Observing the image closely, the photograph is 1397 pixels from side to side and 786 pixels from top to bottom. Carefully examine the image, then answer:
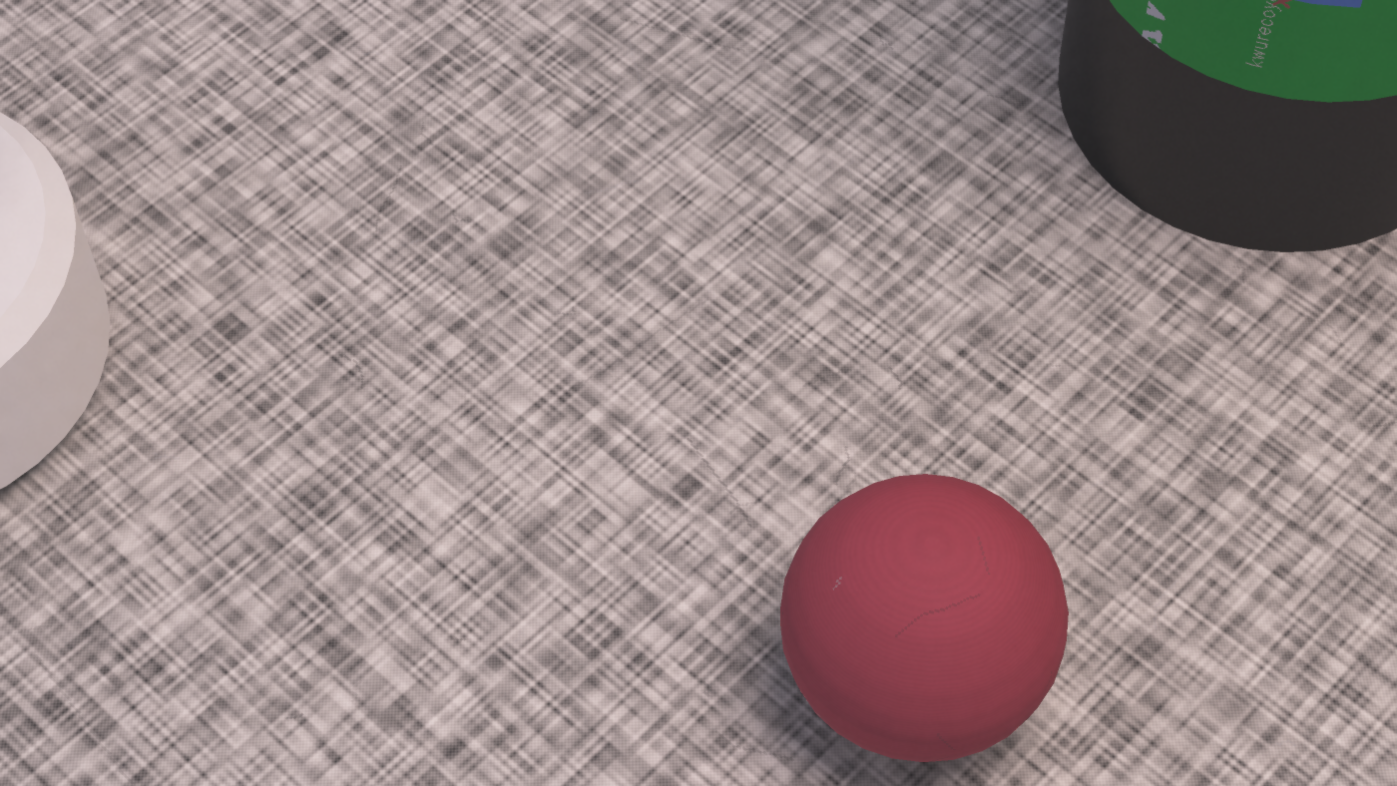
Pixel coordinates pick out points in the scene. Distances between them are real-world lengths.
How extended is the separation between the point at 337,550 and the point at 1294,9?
175 mm

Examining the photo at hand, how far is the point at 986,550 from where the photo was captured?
1.192 feet

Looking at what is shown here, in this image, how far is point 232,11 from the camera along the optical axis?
1.577 ft

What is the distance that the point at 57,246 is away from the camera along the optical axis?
0.407 m

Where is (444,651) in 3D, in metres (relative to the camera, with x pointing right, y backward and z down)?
(-0.040, -0.402, 0.041)

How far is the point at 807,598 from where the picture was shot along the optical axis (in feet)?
1.209

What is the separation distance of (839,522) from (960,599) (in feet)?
0.075

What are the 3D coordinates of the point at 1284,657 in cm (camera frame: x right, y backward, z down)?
(9.2, -40.0, 4.2)

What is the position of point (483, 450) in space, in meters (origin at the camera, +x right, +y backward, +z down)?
(-0.036, -0.424, 0.010)

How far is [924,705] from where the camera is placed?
0.362 meters

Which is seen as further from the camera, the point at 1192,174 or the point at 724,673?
the point at 1192,174

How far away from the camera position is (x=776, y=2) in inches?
18.89

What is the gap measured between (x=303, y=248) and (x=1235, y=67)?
0.163 meters

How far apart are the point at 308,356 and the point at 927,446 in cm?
10.6

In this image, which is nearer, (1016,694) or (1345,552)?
(1016,694)

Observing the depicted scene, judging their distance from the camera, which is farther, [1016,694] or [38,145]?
[38,145]

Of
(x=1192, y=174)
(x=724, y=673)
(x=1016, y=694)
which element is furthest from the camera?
(x=1192, y=174)

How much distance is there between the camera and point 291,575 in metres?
0.411

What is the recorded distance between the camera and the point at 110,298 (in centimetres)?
44.3

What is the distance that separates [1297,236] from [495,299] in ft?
0.458

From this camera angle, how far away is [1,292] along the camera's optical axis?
0.400 meters

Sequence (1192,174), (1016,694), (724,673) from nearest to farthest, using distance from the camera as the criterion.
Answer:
(1016,694), (724,673), (1192,174)

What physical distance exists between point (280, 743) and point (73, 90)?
143 mm
